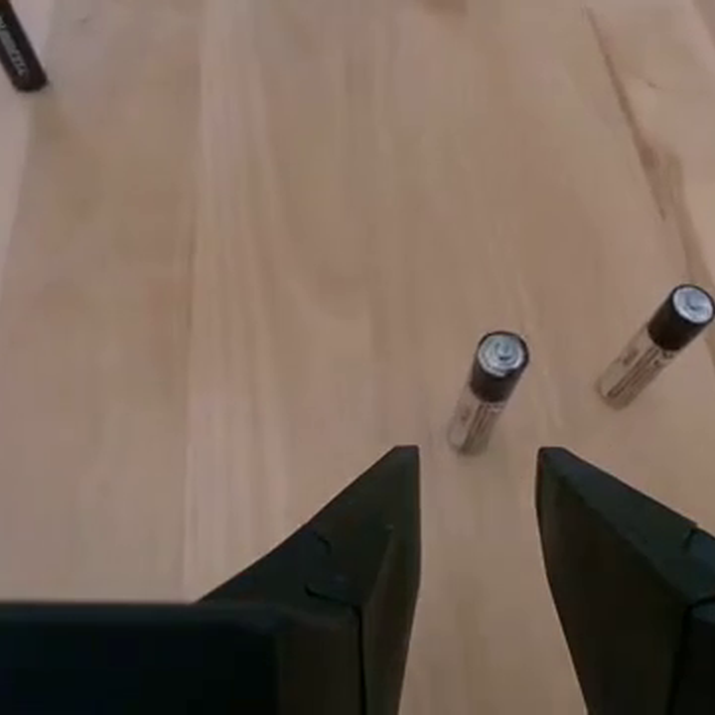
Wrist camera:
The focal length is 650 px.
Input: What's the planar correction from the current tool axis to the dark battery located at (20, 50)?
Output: 12.7 centimeters left, then 7.7 centimeters up
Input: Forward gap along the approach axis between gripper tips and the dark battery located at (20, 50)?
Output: 10.4 centimeters
